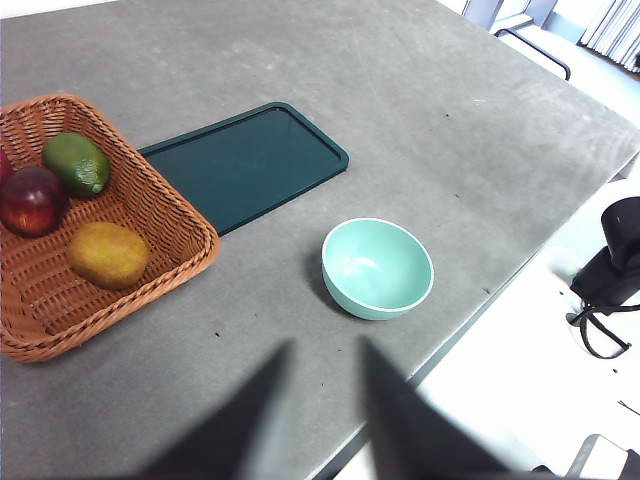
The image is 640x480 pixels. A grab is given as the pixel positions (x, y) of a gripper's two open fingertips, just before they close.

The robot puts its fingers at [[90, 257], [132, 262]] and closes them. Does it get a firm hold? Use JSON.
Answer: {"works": false, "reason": "too_narrow"}

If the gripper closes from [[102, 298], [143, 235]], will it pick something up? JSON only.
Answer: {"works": true}

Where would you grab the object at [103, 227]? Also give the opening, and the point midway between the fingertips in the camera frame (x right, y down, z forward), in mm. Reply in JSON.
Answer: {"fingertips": [[61, 255], [159, 264]], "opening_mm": 88, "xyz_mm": [-206, 19, 436]}

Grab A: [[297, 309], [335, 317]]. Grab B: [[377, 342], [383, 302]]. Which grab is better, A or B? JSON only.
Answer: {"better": "B", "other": "finger_hits_object"}

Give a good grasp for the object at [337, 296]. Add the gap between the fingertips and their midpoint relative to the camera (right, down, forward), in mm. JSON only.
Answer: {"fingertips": [[385, 278], [440, 281]], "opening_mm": 66, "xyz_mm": [97, 44, 513]}

